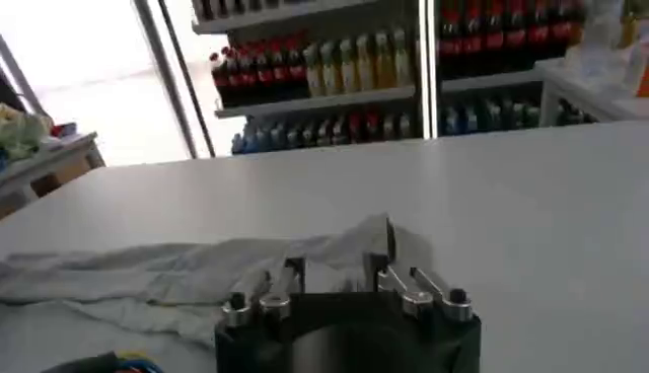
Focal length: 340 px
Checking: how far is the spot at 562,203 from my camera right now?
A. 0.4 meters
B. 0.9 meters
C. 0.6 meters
A
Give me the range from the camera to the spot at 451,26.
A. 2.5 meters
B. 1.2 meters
B
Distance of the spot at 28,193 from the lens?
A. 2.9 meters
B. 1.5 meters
B
